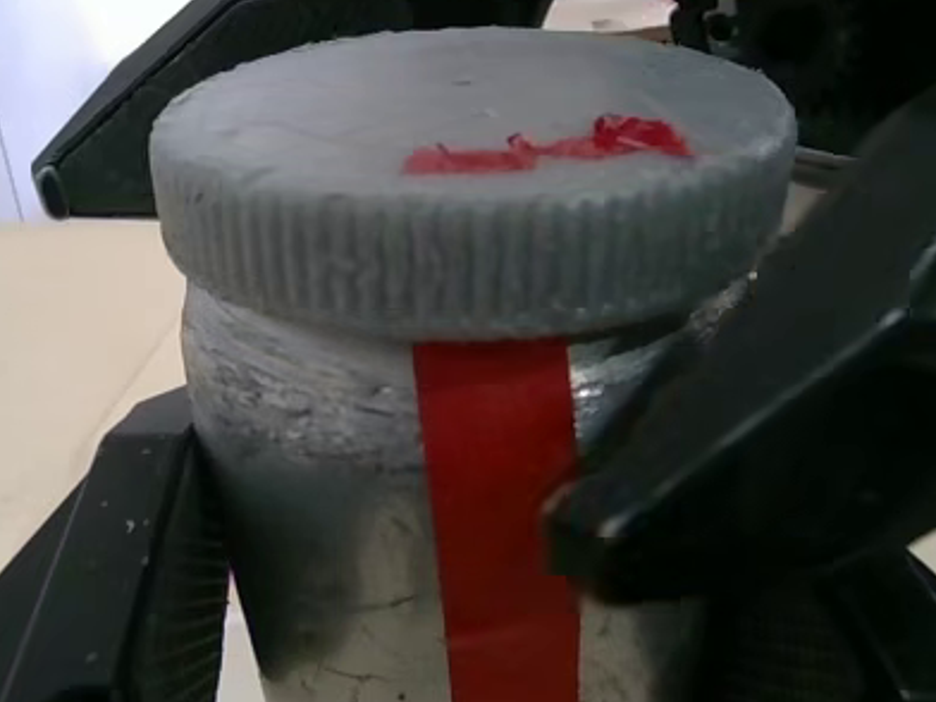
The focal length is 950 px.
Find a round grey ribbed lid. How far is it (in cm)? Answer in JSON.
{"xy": [297, 208], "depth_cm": 5.8}
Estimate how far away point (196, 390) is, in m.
0.07
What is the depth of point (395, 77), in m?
0.08
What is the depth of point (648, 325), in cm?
6.2
